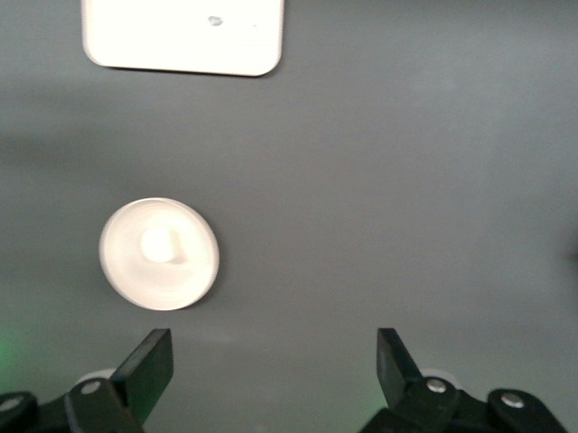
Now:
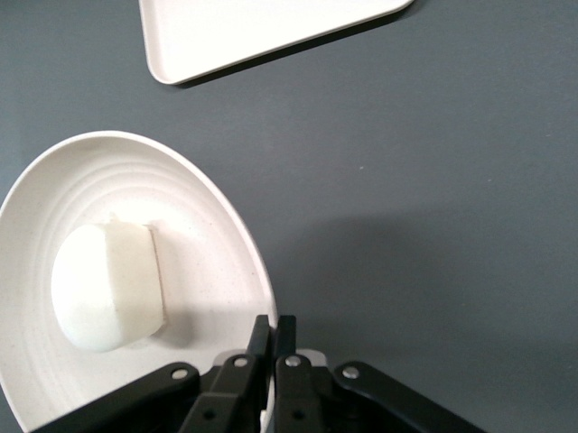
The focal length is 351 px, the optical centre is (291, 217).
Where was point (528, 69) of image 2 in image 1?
[309, 130]
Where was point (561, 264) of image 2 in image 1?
[303, 225]
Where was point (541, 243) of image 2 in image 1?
[297, 214]
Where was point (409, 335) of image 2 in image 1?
[229, 249]
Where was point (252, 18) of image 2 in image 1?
[170, 43]
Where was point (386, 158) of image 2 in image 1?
[234, 154]
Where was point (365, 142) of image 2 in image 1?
[225, 142]
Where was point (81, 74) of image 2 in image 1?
[17, 23]
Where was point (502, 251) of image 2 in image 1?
[280, 214]
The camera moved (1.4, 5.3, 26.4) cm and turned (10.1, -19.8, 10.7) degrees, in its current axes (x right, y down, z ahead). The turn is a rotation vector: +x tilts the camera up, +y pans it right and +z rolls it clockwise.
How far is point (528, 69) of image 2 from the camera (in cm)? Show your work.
In image 1: (309, 130)
Lens distortion: small
Without the rotation = (309, 130) rotated by (-10.1, 19.8, -10.7) degrees = (423, 176)
Shift in y = 176 − 69 = 107 px
Pixels from centre = 176 − 217 = -41 px
Depth = (focal length × move down − pixels from centre × move ahead) ÷ shift = (351 × 5.3 − (-41) × 26.4) ÷ 107 = (1860.3 − (-1082.4)) ÷ 107 = 2942.7 ÷ 107 = 27.5 cm
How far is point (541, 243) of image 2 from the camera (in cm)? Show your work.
In image 1: (297, 214)
Lens distortion: small
Without the rotation = (297, 214) rotated by (-10.1, 19.8, -10.7) degrees = (430, 265)
Shift in x = 430 − 541 = -111 px
Pixels from centre = 430 − 291 = 139 px
Depth = (focal length × move right − pixels from centre × move ahead) ÷ shift = (351 × 1.4 − 139 × 26.4) ÷ (-111) = (491.4 − 3669.6) ÷ (-111) = -3178.2 ÷ (-111) = 28.6 cm
